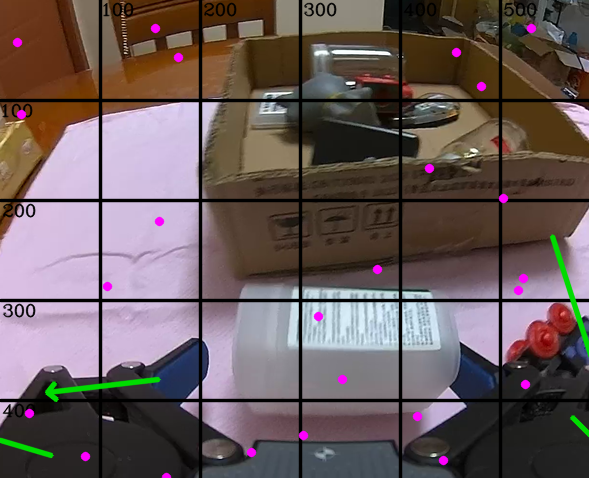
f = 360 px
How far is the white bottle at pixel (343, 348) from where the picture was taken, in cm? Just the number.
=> 10.4
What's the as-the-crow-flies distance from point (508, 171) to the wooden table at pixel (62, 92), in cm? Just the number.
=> 63.8
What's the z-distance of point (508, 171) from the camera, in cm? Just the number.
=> 16.3
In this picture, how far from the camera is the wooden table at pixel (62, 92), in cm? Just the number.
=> 48.3
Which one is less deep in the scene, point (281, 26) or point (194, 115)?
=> point (194, 115)
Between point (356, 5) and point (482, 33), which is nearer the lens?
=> point (356, 5)
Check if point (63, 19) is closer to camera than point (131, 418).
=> No
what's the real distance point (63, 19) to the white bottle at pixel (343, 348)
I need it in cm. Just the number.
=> 228.8
